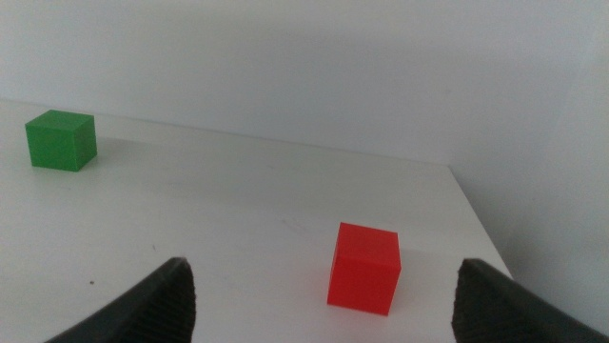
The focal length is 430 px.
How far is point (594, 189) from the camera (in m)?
0.526
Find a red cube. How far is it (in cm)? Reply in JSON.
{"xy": [363, 268], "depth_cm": 32.7}
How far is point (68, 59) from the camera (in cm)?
61.2
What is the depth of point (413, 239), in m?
0.455
